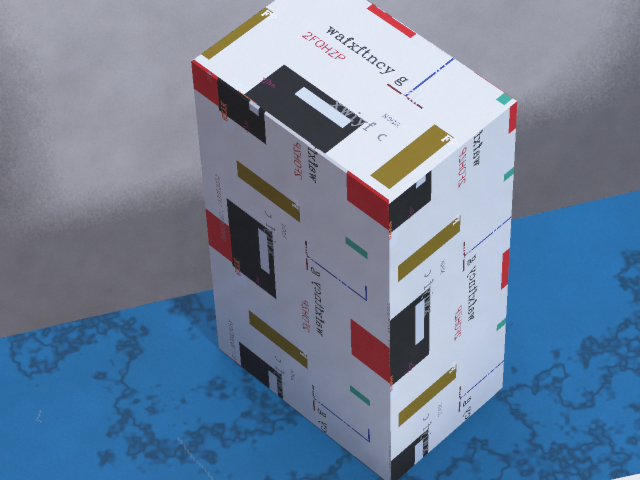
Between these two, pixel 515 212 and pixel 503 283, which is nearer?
pixel 503 283

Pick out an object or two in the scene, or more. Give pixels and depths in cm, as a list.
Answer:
- box (357, 222): 81.3 cm

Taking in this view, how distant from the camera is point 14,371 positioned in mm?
955

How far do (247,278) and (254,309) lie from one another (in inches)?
0.65

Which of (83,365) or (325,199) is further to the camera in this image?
(83,365)

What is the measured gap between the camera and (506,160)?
0.836 meters

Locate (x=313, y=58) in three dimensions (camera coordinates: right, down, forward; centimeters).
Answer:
(-0.2, -6.2, 83.1)

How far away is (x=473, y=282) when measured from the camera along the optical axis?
0.870 m

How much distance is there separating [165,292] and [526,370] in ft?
1.563

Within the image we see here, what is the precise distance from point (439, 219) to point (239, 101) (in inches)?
3.08

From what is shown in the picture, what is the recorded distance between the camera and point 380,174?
0.797 metres

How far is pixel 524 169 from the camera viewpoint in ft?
4.588

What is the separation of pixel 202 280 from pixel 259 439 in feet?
1.538

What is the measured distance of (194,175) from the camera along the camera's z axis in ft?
4.348

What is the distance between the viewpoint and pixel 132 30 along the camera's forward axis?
4.035 ft

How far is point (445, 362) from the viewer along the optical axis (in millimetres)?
890

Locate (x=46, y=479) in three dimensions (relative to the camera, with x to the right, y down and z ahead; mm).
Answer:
(-103, 90, 922)

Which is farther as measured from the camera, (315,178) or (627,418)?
(627,418)
